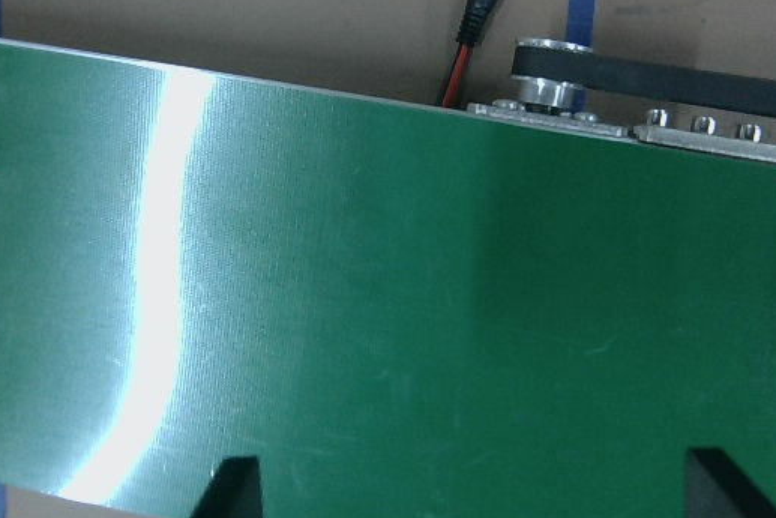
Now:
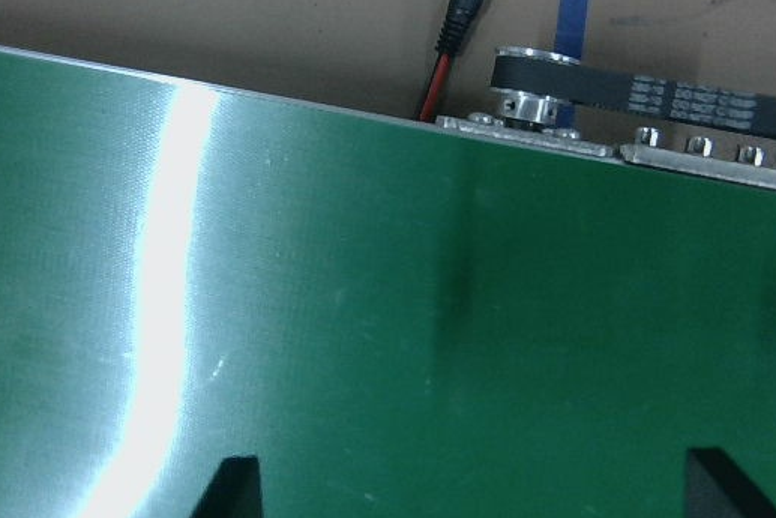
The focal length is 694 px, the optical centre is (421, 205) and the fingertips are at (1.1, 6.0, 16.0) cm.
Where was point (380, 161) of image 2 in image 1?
[411, 144]
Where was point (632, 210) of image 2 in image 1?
[646, 184]
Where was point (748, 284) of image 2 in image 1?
[749, 247]
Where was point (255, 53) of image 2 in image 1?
[285, 46]
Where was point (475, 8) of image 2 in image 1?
[492, 1]
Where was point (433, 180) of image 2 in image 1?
[461, 161]
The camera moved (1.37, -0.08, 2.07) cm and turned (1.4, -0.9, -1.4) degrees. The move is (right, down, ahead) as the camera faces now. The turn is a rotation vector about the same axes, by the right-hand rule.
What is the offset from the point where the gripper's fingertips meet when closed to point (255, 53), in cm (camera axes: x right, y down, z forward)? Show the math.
Same point in image 1: (285, 46)
Lens distortion: small
With the camera's turn undone = (285, 46) rotated by (-1.4, 0.9, 1.4) degrees = (301, 61)
Disparity in x = 301 - 255 = 46 px
Pixels from centre = 301 - 421 = -120 px
Depth = (focal length * move right - pixels from centre * move ahead) / disparity = (694 * 1.37 - (-120) * 2.07) / 46 = (950.78 - (-248.4)) / 46 = 1199.18 / 46 = 26.1 cm
Right of the camera = (x - centre x) * depth / focal length = (255 - 421) * 26.1 / 694 = -6.2 cm
Down from the camera = (y - centre y) * depth / focal length = (53 - 205) * 26.1 / 694 = -5.7 cm
Offset = (right, down, depth) - fingertips = (-6.2, -5.7, 26.1) - (1.1, 6.0, 16.0) = (-7.3, -11.7, 10.1) cm
Is that point where the fingertips would close? no
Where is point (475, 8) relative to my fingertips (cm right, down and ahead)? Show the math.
Same point in image 1: (492, 1)
Lens distortion: small
With the camera's turn undone = (492, 1) rotated by (-1.4, 0.9, 1.4) degrees = (507, 21)
Disparity in x = 507 - 475 = 32 px
Pixels from centre = 507 - 421 = 86 px
Depth = (focal length * move right - pixels from centre * move ahead) / disparity = (694 * 1.37 - 86 * 2.07) / 32 = (950.78 - 178.02) / 32 = 772.76 / 32 = 24.1 cm
Right of the camera = (x - centre x) * depth / focal length = (475 - 421) * 24.1 / 694 = 1.9 cm
Down from the camera = (y - centre y) * depth / focal length = (8 - 205) * 24.1 / 694 = -6.8 cm
Offset = (right, down, depth) - fingertips = (1.9, -6.8, 24.1) - (1.1, 6.0, 16.0) = (0.8, -12.8, 8.1) cm
Is that point where the fingertips would close? no
